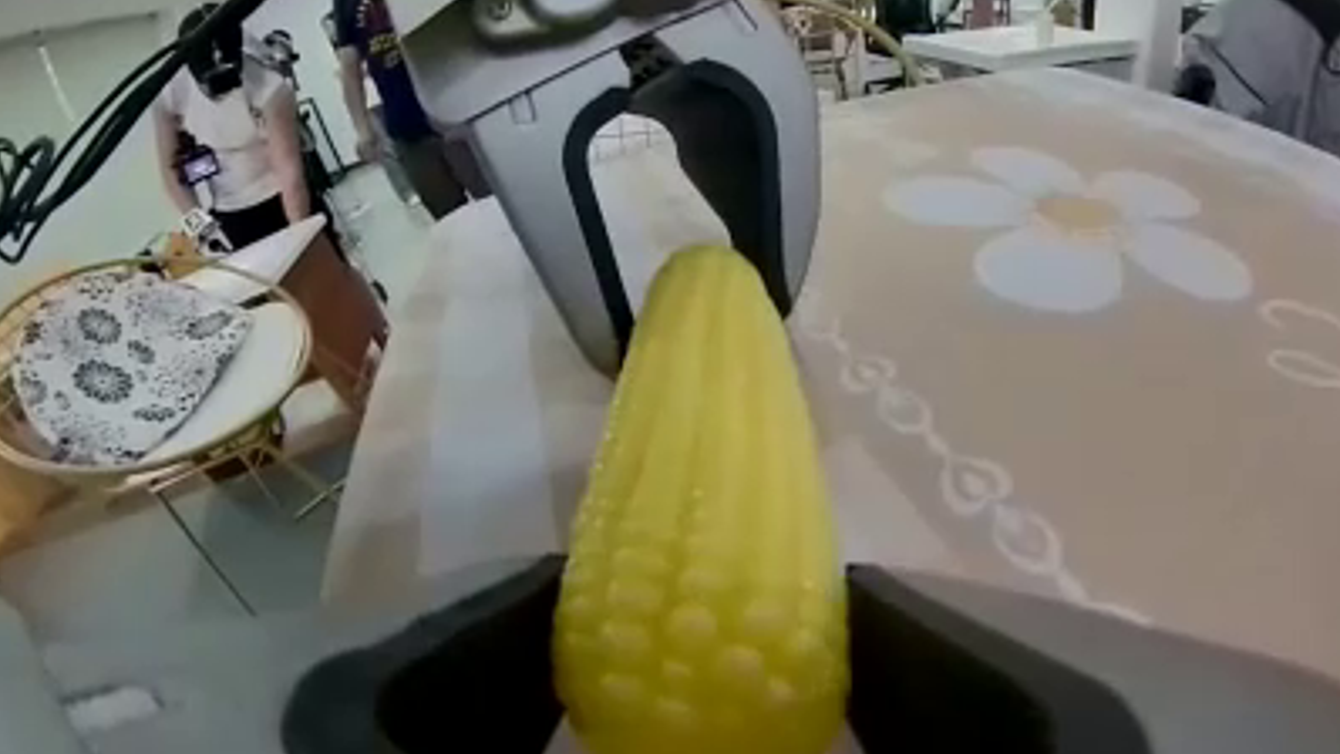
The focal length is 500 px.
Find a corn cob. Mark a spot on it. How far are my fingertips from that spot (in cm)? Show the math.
Where the fingertips would meet: pixel (675, 554), depth: about 10.7 cm
Corn cob: pixel (701, 617), depth: about 6.9 cm
Ahead = object depth - fingertip depth = 6.9 - 10.7 = -3.8 cm
Right of the fingertips: about 0.6 cm
Down from the fingertips: about -0.8 cm
Total distance = sqrt(ahead^2 + right^2 + down^2) = sqrt((-3.8)^2 + 0.6^2 + (-0.8)^2) = 3.9 cm
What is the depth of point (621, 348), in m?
0.16
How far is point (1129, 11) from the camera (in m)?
1.27
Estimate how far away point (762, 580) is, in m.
0.07
